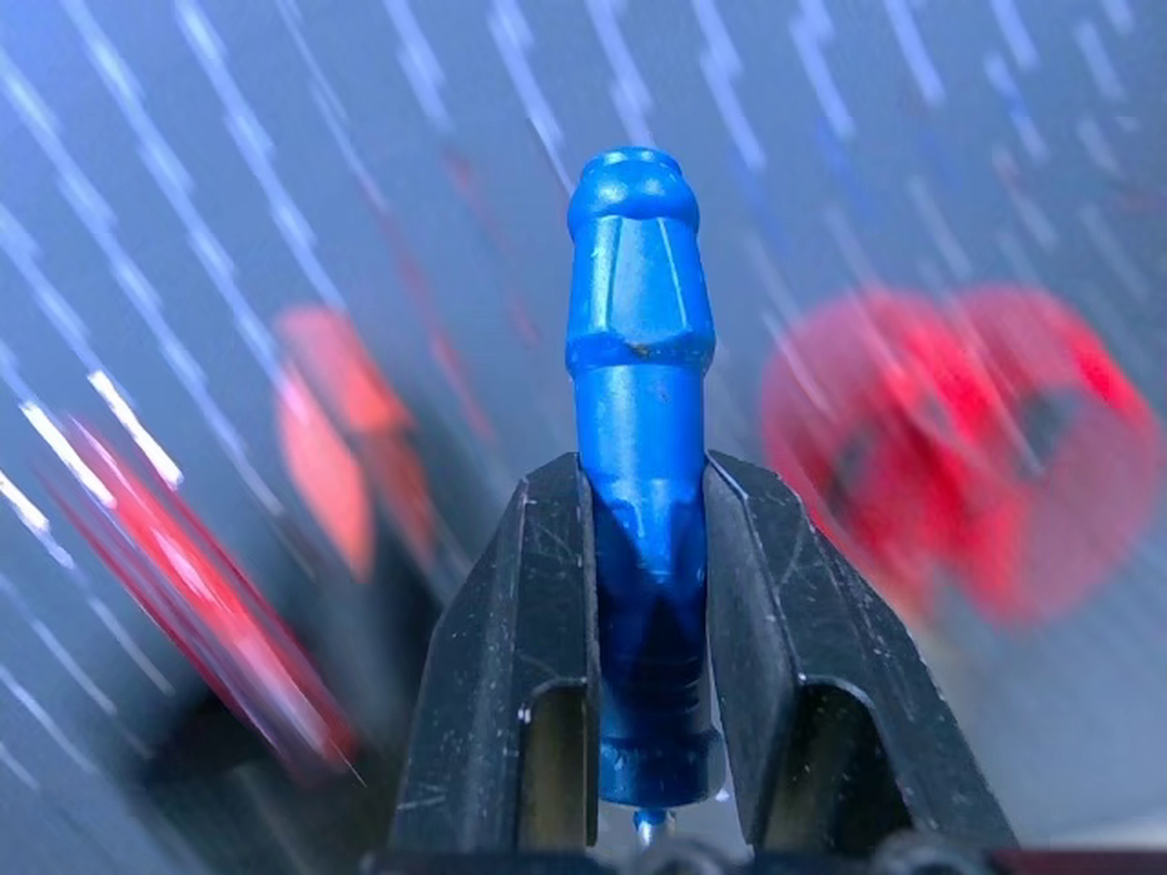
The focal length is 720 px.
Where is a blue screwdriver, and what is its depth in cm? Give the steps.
Location: (635, 527)
Edge pixels: (636, 148), (647, 808)
Apparent size = sqrt((647 - 636)**2 + (808 - 148)**2) = 660 px
Actual size ~ 8.9 cm
Distance = focal length * actual size / apparent size = 720 * 8.9 / 660 = 9.7 cm
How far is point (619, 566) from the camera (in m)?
0.089
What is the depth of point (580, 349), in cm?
9.6
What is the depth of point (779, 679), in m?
0.063
